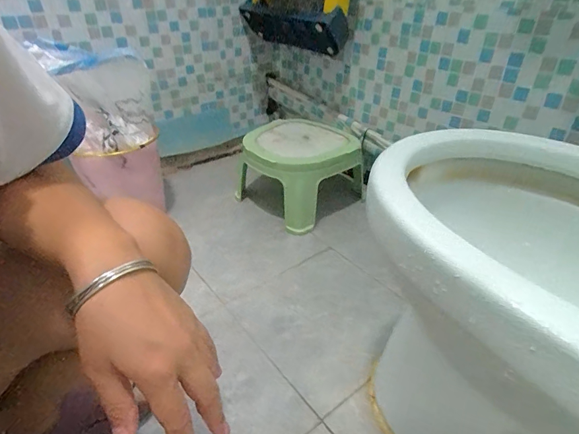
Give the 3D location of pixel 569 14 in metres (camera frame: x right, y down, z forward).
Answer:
(0.481, -0.349, 0.637)

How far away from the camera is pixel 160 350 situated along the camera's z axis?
0.24m

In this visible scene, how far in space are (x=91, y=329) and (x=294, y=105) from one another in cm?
115.3

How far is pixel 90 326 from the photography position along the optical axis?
0.785 ft

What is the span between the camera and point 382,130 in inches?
41.49

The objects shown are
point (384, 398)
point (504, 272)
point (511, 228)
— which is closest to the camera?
point (504, 272)

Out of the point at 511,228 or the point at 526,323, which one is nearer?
the point at 526,323

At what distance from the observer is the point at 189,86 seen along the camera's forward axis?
1.17 meters

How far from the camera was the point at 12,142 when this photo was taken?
27.0 cm

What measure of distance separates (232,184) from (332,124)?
1.184ft

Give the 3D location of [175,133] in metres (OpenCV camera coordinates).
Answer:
(-0.364, -0.268, 1.189)

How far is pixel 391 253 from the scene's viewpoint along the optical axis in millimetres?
351

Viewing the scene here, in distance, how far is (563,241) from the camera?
1.600ft

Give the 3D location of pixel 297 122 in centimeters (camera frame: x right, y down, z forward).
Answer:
(2.4, -28.6, 111.8)

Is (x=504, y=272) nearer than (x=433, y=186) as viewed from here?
Yes

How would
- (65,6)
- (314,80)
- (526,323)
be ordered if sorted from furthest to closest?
1. (314,80)
2. (65,6)
3. (526,323)

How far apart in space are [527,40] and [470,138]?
347 millimetres

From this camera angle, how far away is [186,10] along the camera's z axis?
1.09 metres

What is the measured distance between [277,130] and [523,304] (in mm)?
879

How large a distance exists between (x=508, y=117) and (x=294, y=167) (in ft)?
1.56

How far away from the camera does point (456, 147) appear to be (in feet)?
1.62

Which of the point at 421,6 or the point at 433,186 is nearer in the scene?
the point at 433,186

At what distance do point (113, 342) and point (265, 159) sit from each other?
72.9cm
